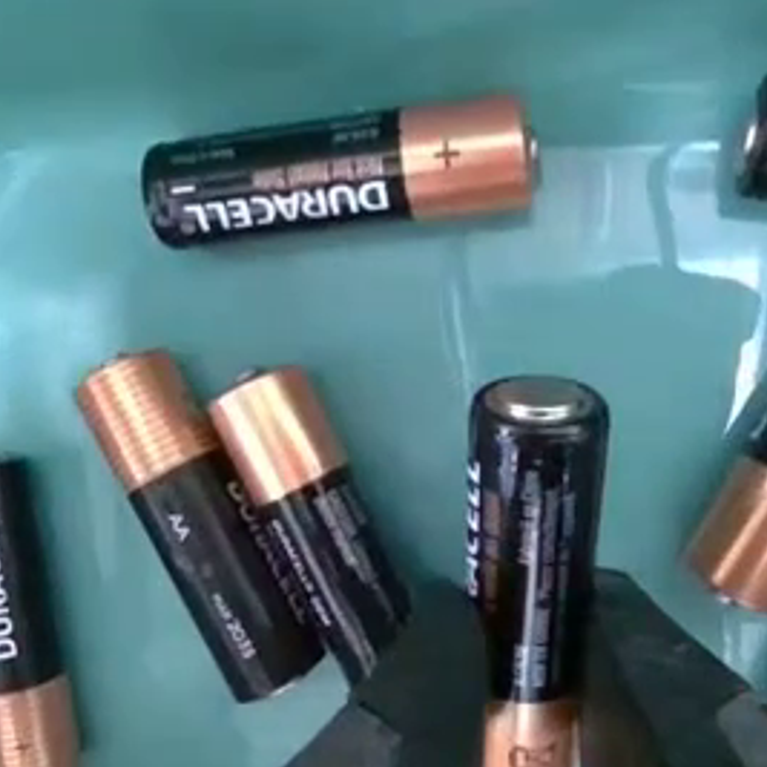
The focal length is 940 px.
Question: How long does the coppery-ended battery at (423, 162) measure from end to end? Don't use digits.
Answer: two inches

